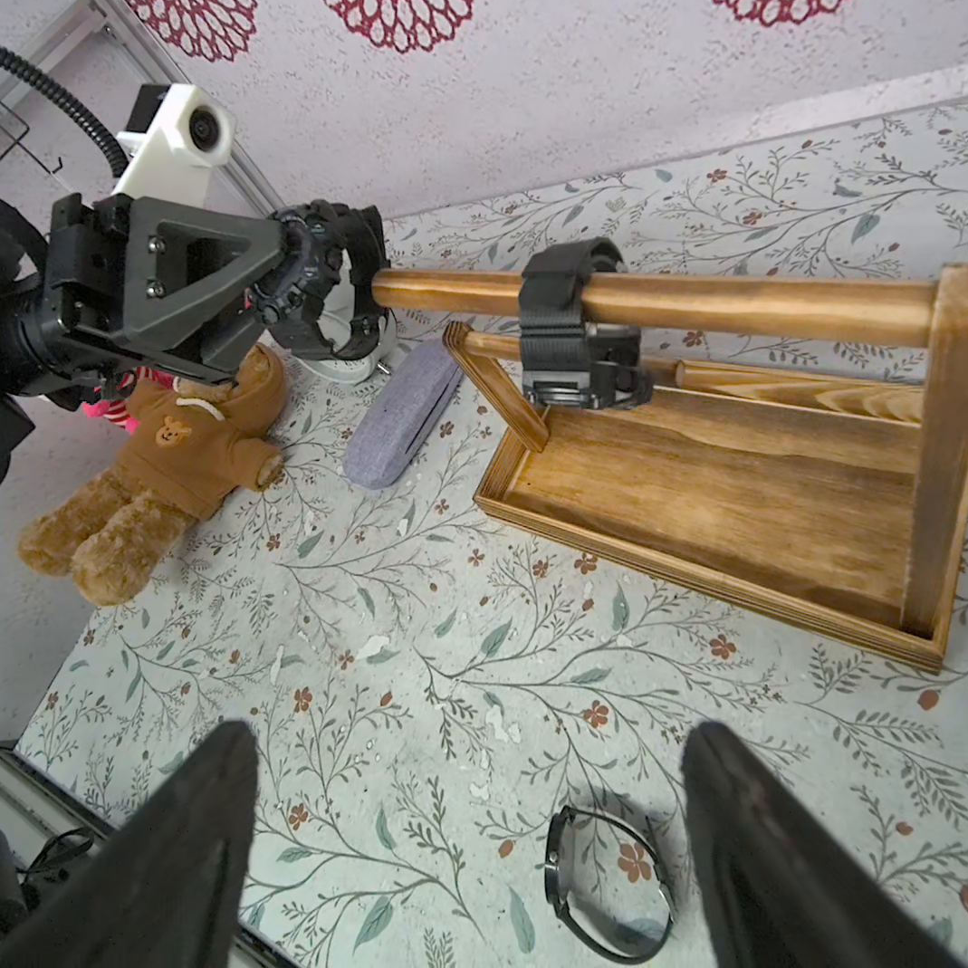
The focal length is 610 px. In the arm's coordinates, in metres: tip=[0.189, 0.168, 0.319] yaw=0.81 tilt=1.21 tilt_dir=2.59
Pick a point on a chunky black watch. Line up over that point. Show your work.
Chunky black watch: pixel (334, 277)
Spot straight below the gripper: (766, 895)
Gap right in the image ≈ -0.095 m
Gap up in the image ≈ 0.207 m
Image right, in the arm's axes = (cos(yaw), sin(yaw)) = (cos(0.81), sin(0.81)) = (0.689, 0.724)
Image up, in the arm's axes = (-sin(yaw), cos(yaw)) = (-0.724, 0.689)
Move = gap right × image right + gap up × image up = -0.095 × (0.689, 0.724) + 0.207 × (-0.724, 0.689) = (-0.215, 0.074) m
Goal = tip + move = (0.189, 0.168) + (-0.215, 0.074) = (-0.026, 0.242) m
Length of the move = √((-0.215)² + 0.074²) = 0.227 m
Already lined up (within 0.02 m)? 0.227 ≥ 0.02, so no
